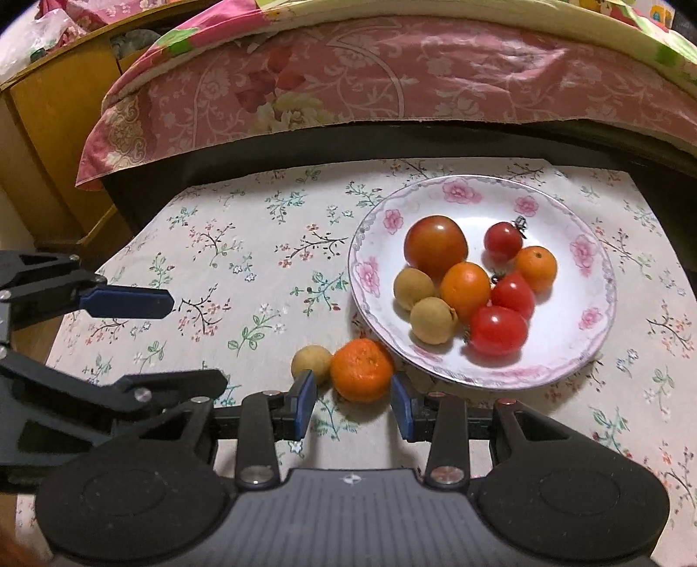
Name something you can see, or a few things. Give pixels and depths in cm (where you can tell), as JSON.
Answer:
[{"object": "loose longan", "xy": [311, 360], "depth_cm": 17.9}, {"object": "loose mandarin", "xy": [362, 370], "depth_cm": 16.4}, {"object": "wooden cabinet", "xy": [47, 131]}, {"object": "white floral plate", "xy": [584, 345], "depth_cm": 14.4}]

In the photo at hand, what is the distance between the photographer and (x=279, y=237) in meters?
0.278

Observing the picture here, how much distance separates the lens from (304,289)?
237 mm

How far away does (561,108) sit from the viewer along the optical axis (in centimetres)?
21.8

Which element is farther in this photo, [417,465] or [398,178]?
[398,178]

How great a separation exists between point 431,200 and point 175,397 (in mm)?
221

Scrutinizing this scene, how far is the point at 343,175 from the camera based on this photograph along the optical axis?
31.7 cm

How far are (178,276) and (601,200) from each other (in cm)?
41.2

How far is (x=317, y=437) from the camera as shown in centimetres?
17.1

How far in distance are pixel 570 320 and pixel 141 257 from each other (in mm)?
394

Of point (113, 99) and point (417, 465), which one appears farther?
point (113, 99)

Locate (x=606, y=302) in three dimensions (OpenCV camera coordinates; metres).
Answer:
(0.153, 0.001, 0.152)

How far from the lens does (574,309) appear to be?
0.567 feet

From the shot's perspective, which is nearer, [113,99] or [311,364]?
[311,364]

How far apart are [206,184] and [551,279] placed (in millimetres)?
387

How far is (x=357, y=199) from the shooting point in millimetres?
292

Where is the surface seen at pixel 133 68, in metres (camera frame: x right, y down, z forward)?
(-0.275, -0.291, 0.258)

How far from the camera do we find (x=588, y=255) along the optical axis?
0.180 metres
